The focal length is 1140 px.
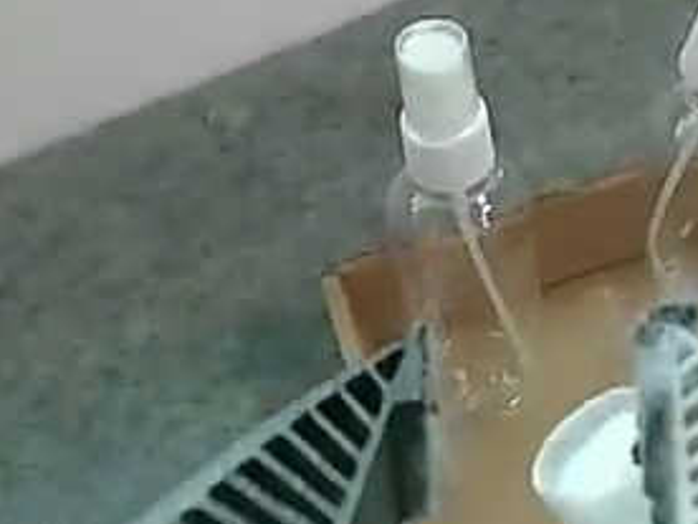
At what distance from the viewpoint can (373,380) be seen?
12.8 cm

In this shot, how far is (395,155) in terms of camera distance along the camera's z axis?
0.44 m

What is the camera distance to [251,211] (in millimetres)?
436

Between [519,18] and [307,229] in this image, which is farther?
[519,18]

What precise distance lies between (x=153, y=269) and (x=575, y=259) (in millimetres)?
154

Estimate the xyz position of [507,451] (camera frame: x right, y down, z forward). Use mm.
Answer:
(48, 58, 348)

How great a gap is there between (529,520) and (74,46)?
0.865ft

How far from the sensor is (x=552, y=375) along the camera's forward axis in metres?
0.36

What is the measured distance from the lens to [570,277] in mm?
383

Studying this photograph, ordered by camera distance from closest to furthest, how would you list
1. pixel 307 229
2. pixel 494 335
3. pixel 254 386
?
pixel 494 335 < pixel 254 386 < pixel 307 229

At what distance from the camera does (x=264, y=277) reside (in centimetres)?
41.4

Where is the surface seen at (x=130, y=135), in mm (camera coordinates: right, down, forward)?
(-89, -52, 477)

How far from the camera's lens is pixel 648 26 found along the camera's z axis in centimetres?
46.2

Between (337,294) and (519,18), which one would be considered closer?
(337,294)

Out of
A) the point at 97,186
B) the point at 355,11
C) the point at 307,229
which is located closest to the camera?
the point at 307,229

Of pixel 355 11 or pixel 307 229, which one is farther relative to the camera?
pixel 355 11

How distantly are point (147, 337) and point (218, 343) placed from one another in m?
0.03

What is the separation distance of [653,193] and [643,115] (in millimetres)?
71

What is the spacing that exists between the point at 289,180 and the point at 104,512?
0.465 feet

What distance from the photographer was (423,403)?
0.13 meters

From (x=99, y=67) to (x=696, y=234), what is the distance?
0.838ft

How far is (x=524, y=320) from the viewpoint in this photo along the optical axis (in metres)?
0.35

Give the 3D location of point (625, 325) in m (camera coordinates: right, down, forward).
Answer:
(0.090, 0.021, 0.368)
